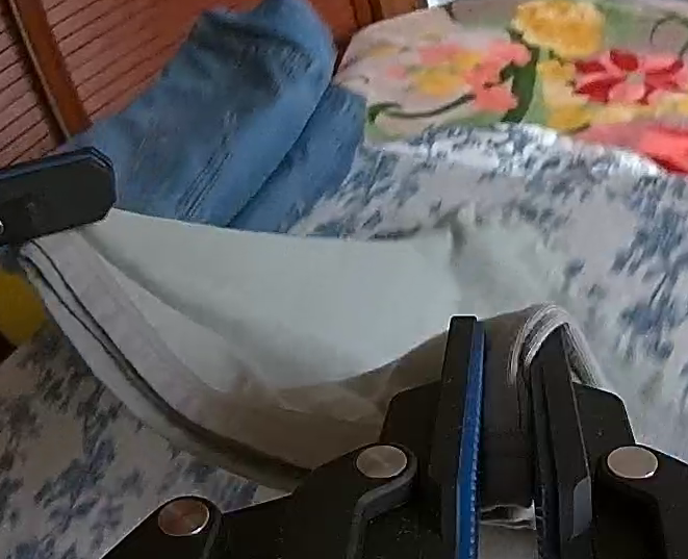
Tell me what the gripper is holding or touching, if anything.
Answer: The gripper is holding the edge of a pale piece of fabric.
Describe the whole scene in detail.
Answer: A black gripper is pinching a pale piece of fabric above a bed covered in a white cloth with a blue floral pattern, and another black gripper-like part is at the fabric's other end on the left. Folded blue denim lies on the bed behind it, next to a brightly coloured fabric with red, pink and yellow flowers. Reddish-brown slatted wood is visible at the top left.
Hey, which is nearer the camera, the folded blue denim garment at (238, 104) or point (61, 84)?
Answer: the folded blue denim garment at (238, 104)
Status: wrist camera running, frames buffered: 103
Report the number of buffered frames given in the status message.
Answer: 103 frames
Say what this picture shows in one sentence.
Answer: The picture shows a pale piece of fabric being held over a bed with a blue and white floral cover, with folded blue denim behind it.
